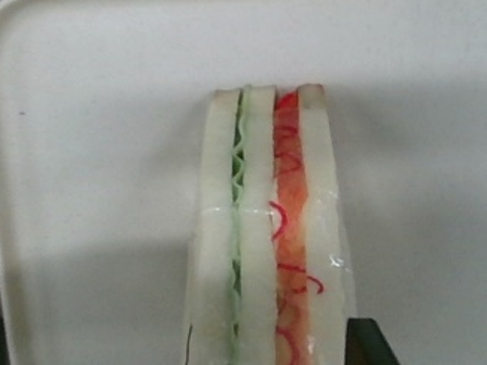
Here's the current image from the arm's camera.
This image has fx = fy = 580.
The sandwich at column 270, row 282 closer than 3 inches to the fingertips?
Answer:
yep
